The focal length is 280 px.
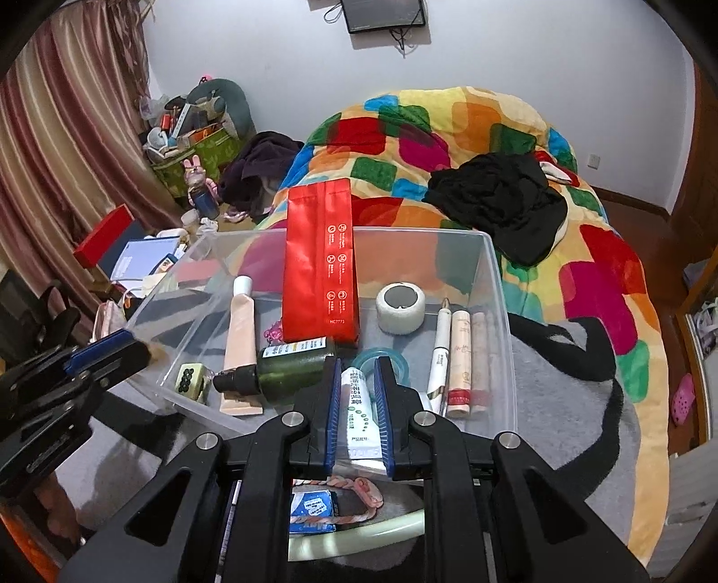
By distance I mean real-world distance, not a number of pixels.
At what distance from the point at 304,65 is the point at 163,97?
105.9cm

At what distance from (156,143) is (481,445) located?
211.6cm

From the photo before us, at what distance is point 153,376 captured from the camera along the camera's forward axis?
0.607ft

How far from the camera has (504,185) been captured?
0.48 metres

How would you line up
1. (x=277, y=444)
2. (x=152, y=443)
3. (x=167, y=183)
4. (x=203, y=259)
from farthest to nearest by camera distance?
(x=167, y=183) → (x=203, y=259) → (x=152, y=443) → (x=277, y=444)

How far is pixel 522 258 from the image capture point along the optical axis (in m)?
0.41

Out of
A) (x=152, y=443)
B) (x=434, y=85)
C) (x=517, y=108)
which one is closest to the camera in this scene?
(x=152, y=443)

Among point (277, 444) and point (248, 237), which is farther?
point (248, 237)

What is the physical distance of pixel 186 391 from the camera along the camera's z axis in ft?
0.60

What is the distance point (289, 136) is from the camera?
1.54 metres

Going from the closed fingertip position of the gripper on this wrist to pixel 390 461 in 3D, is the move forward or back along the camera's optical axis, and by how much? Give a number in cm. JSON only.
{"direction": "back", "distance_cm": 6.1}

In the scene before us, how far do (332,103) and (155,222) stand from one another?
4.362 ft

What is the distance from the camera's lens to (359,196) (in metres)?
0.53

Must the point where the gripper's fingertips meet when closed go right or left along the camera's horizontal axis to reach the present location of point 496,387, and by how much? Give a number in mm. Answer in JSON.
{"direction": "right", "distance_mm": 66}

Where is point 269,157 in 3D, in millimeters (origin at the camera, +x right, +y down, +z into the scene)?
(-278, -463, 805)

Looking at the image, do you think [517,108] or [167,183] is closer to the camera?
[517,108]

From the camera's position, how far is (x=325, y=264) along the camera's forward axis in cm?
19.8

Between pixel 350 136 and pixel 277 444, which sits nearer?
pixel 277 444

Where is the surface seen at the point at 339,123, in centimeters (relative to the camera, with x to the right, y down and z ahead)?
(-3.6, -47.4, 64.5)

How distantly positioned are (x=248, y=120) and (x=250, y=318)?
1.70 meters

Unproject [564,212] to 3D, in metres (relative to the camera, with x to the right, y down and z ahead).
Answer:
(0.412, -0.167, 0.406)

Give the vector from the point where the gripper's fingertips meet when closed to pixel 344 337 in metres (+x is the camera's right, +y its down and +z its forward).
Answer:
(-0.007, -0.009, 0.062)

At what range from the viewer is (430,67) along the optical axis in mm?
1038

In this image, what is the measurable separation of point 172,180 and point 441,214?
5.829ft

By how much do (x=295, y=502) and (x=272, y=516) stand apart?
4.56 inches

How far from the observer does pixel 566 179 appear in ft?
1.55

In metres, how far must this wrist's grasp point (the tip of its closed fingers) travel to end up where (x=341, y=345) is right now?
0.07
